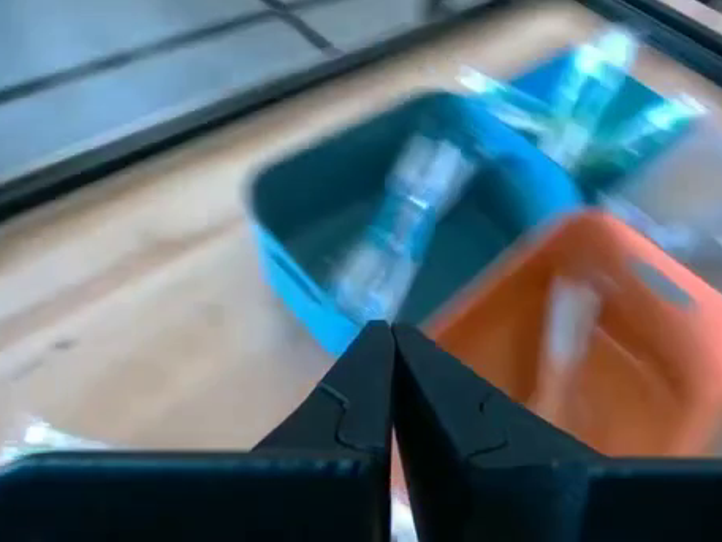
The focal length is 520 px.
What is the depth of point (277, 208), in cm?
34.5
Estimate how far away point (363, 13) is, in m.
2.20
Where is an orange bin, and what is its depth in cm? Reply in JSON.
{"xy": [673, 360], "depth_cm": 34.0}
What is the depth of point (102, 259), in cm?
35.5
